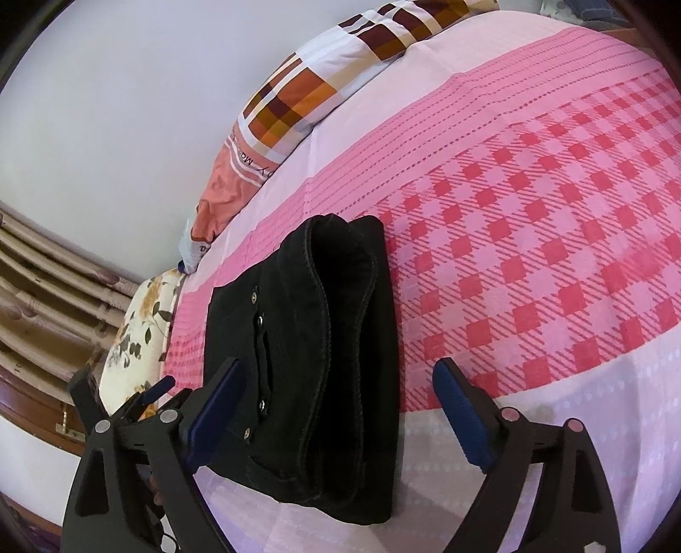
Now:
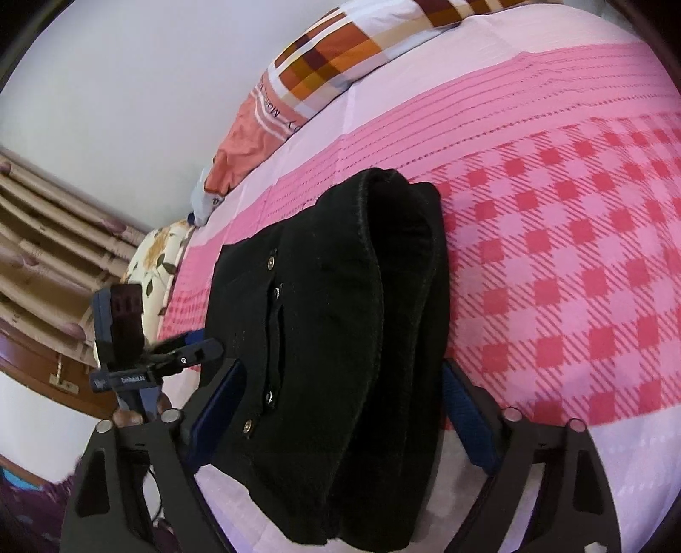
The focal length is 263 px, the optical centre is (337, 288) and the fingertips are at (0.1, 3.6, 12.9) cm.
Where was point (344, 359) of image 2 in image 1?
[309, 357]
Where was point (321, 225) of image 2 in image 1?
[284, 264]
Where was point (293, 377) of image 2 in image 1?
[280, 385]
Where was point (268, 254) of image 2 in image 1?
[251, 291]
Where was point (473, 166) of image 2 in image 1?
[408, 194]
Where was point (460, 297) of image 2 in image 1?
[402, 303]
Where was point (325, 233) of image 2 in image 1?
[288, 270]
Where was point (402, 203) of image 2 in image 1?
[340, 240]
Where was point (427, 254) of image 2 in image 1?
[368, 275]
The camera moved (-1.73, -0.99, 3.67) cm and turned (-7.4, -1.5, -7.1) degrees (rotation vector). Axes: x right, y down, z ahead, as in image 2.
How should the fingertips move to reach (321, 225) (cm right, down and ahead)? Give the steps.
Same point in image 1: (284, 264)
Lens distortion: small
With the camera's turn undone = (284, 264) rotated by (7.4, 1.5, 7.1) degrees = (296, 223)
Parallax in x = 296 - 321 = -25 px
Pixels from centre = 296 - 337 = -41 px
Depth = (focal length * move right - pixels from centre * move ahead) / parallax = (263 * (-1.73) - (-41) * 3.67) / (-25) = (-454.99 - (-150.47)) / (-25) = -304.52 / (-25) = 12.2 cm
Right of the camera = (x - centre x) * depth / focal length = (321 - 337) * 12.2 / 263 = -0.7 cm
Down from the camera = (y - centre y) * depth / focal length = (225 - 288) * 12.2 / 263 = -2.9 cm
Offset = (right, down, depth) - fingertips = (-0.7, -2.9, 12.2) - (0.1, 3.6, 12.9) = (-0.8, -6.5, -0.7) cm
Between the fingers? no
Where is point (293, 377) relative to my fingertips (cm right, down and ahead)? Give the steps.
Same point in image 1: (280, 385)
Lens distortion: small
With the camera's turn undone = (280, 385) rotated by (7.4, 1.5, 7.1) degrees = (280, 341)
Parallax in y = 341 - 377 = -36 px
Pixels from centre = 341 - 288 = 53 px
Depth = (focal length * move down - pixels from centre * move ahead) / parallax = (263 * (-0.99) - 53 * 3.67) / (-36) = (-260.37 - 194.51) / (-36) = -454.88 / (-36) = 12.6 cm
Right of the camera ≈ -2.2 cm
Down from the camera ≈ 4.5 cm
Offset = (right, down, depth) - fingertips = (-2.2, 4.5, 12.6) - (0.1, 3.6, 12.9) = (-2.3, 0.9, -0.3) cm
Between the fingers? maybe
